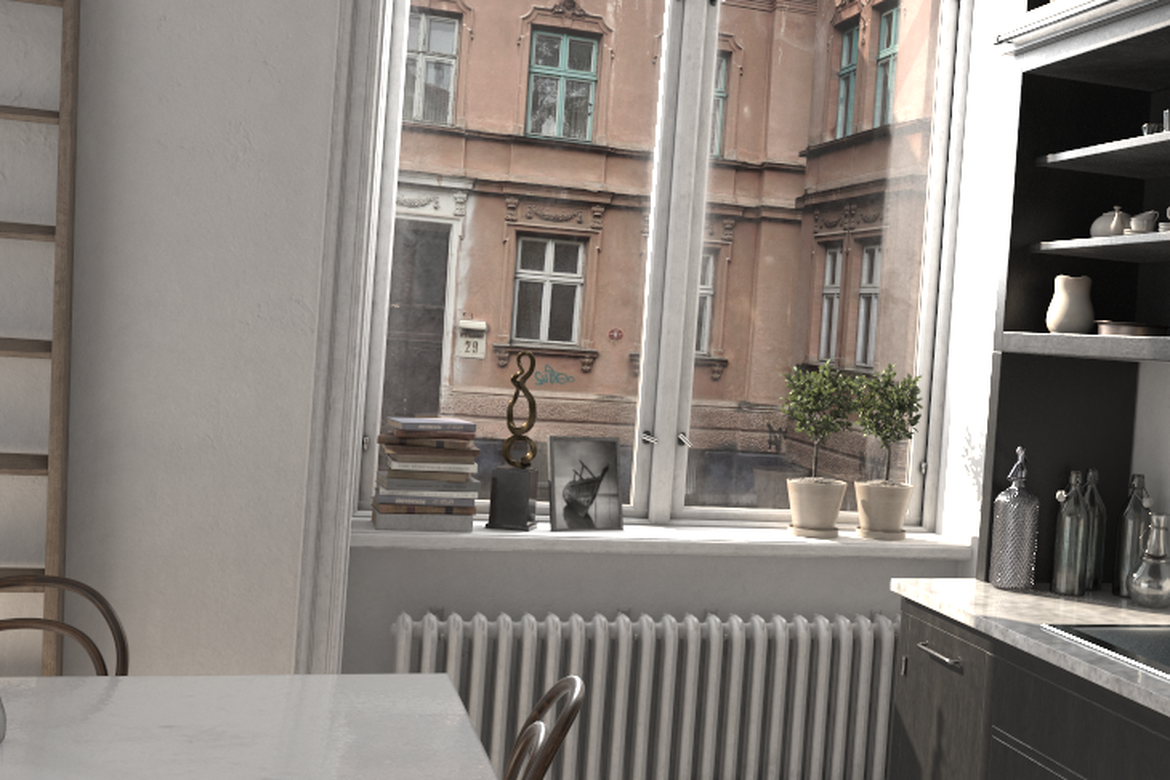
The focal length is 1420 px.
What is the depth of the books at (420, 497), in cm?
379.9
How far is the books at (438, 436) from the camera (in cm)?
381.4
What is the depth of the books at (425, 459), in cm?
381.4
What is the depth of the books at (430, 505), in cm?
379.9
